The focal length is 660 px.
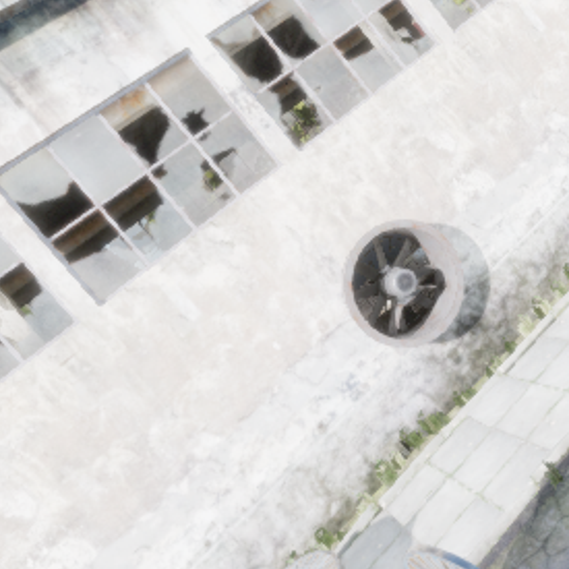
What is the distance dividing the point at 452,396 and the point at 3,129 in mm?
8770

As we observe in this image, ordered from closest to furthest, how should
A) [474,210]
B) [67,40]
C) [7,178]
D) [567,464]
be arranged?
[567,464]
[67,40]
[474,210]
[7,178]

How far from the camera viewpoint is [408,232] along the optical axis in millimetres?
12184

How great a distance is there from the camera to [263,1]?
1194 cm

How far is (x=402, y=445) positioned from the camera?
12155mm

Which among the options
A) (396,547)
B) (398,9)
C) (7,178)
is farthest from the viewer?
(398,9)

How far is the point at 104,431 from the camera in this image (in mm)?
11402

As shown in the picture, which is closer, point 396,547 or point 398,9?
point 396,547

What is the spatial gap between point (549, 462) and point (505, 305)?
4427mm

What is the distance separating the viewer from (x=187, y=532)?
11.6m

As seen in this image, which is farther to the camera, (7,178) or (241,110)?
(7,178)

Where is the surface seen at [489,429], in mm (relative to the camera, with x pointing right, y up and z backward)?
(3321, -2293, -10693)

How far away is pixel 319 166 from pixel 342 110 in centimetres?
1998

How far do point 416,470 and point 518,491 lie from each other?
109 inches

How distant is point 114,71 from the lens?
1140 cm

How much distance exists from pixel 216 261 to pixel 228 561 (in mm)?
4718

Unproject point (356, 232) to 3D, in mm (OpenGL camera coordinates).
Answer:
(1349, 967, -12041)

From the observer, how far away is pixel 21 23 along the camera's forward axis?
1119 centimetres

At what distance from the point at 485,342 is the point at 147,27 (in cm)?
831

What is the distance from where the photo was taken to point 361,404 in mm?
12042

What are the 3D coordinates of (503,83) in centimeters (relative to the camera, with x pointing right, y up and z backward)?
(445, 408, -1254)

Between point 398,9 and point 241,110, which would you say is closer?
point 241,110

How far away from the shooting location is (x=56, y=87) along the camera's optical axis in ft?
37.0
